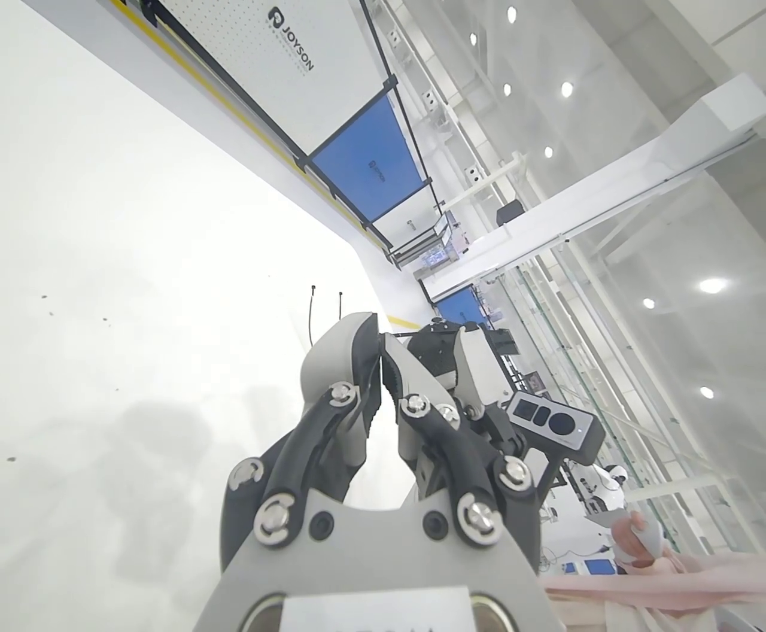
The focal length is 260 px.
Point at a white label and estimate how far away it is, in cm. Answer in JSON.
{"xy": [429, 608], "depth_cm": 4.7}
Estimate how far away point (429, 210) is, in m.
2.52
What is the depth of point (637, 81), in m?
2.46
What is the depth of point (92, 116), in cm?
22.6
